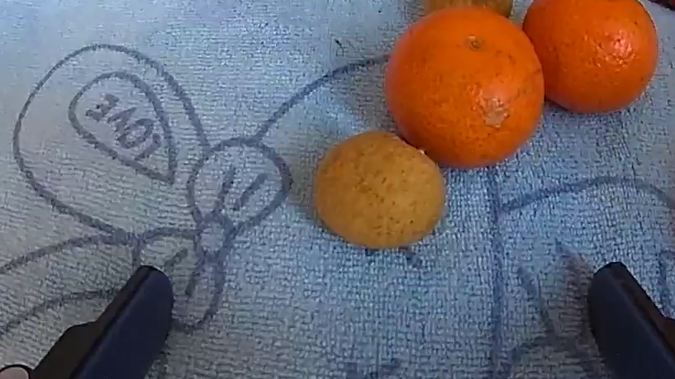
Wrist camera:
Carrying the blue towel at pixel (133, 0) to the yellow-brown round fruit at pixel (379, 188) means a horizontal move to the right in the frame.
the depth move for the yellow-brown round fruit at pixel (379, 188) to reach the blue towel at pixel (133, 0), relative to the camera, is farther
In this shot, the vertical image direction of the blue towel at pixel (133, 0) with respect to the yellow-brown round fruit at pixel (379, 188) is up.
